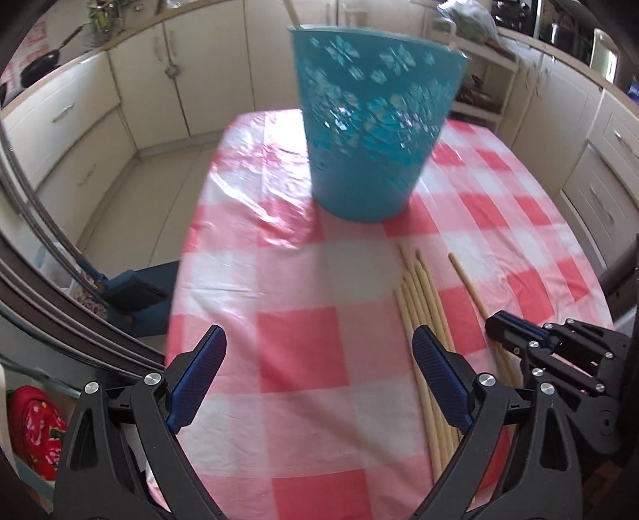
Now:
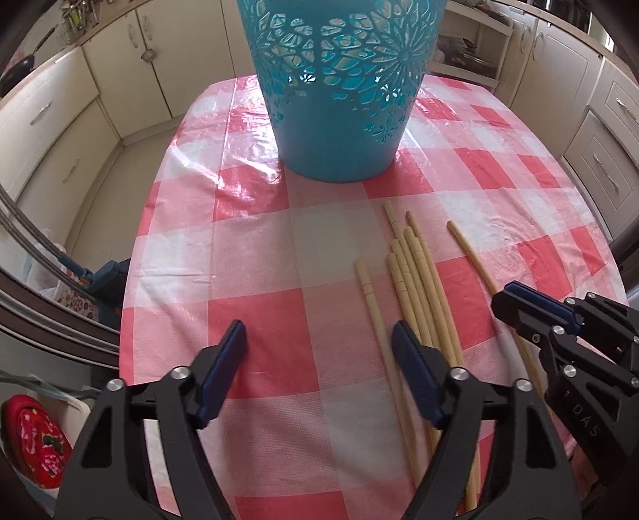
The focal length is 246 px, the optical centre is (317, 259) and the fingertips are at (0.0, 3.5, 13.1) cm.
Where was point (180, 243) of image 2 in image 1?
[228, 262]
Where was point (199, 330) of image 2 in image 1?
[250, 336]
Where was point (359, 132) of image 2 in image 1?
[385, 184]
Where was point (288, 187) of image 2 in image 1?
[322, 223]
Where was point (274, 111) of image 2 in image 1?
[317, 160]
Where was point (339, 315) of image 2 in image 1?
[366, 328]
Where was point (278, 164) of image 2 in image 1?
[311, 202]
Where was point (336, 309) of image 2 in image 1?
[363, 323]
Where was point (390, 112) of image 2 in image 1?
[410, 169]
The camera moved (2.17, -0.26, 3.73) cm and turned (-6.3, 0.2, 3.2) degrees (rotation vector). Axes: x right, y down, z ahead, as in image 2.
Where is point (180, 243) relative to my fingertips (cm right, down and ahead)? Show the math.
In image 1: (228, 262)
Lens distortion: too large to triangulate
Estimated depth ≈ 14.8 cm
Right of the camera ≈ -9.3 cm
Down from the camera ≈ -1.1 cm
Offset = (right, down, depth) − fingertips = (-9.3, -1.1, 14.8) − (0.0, 3.5, 13.1) = (-9.3, -4.6, 1.7) cm
Would the fingertips close on that exact spot? no
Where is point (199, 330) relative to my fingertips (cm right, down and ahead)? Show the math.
In image 1: (250, 336)
Lens distortion: too large to triangulate
Estimated depth ≈ 12.1 cm
Right of the camera ≈ -6.5 cm
Down from the camera ≈ 3.9 cm
Offset = (right, down, depth) − fingertips = (-6.5, 3.9, 12.1) − (0.0, 3.5, 13.1) = (-6.5, 0.4, -1.0) cm
Would the fingertips close on that exact spot? no
